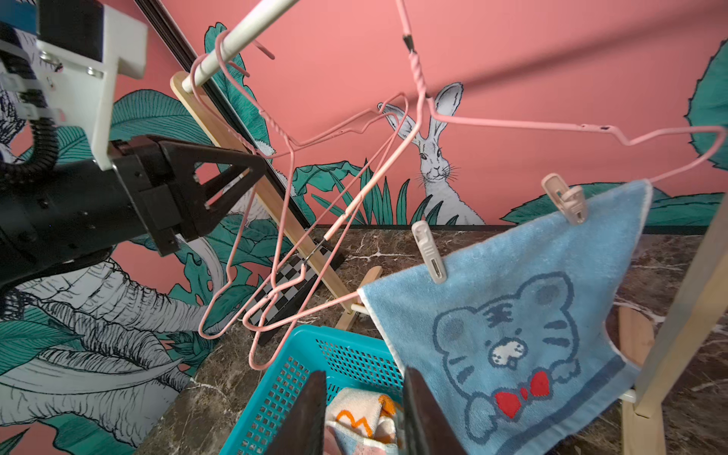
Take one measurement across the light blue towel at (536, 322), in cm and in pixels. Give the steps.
Physical size ≈ 21.5 cm
Edges: (502, 233), (579, 430)
Apparent size = sqrt((579 - 502)^2 + (430 - 233)^2) = 212 px
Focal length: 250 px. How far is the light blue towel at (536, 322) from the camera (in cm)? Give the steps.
Distance from the camera = focal length * physical size / apparent size = 250 * 21.5 / 212 = 25.4 cm
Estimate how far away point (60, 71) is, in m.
0.143
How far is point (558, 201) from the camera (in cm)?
20.9
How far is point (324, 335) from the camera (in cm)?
40.4
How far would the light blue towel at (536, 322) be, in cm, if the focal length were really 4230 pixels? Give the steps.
Distance from the camera = focal length * physical size / apparent size = 4230 * 21.5 / 212 = 429.0 cm
